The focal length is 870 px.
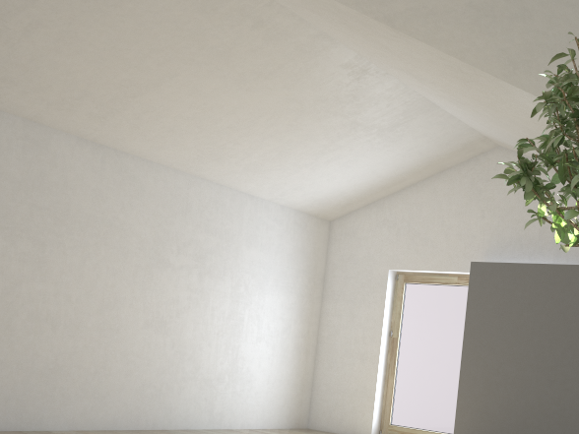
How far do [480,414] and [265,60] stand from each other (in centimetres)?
460

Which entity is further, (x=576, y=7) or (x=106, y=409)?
(x=106, y=409)

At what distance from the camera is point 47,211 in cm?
817

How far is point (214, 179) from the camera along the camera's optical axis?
9871mm

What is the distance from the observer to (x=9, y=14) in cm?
666

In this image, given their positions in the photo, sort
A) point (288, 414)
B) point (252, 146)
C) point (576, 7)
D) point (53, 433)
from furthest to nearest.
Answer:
point (288, 414)
point (252, 146)
point (53, 433)
point (576, 7)

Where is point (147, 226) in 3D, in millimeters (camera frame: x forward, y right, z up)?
(9125, -1460, -110)

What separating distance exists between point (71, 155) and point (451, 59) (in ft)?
13.0

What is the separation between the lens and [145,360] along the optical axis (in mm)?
9068

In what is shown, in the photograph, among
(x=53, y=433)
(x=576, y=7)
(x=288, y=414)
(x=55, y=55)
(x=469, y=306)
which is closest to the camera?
(x=576, y=7)

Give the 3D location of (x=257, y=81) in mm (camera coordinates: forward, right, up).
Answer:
(8123, -284, 1220)

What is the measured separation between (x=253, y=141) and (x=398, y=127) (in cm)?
158

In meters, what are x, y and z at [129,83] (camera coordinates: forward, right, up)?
(7.78, -1.37, 1.14)

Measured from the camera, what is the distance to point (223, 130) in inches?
349

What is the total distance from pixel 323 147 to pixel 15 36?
3684 mm

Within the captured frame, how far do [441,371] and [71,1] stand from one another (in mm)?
6226

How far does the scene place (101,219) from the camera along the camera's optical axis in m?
8.66

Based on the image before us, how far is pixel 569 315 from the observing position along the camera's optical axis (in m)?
9.18

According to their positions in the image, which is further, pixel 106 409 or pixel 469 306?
pixel 469 306

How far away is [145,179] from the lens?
9117 millimetres

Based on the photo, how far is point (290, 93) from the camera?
844 cm

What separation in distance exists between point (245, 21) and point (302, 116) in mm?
1802

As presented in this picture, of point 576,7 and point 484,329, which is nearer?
point 576,7
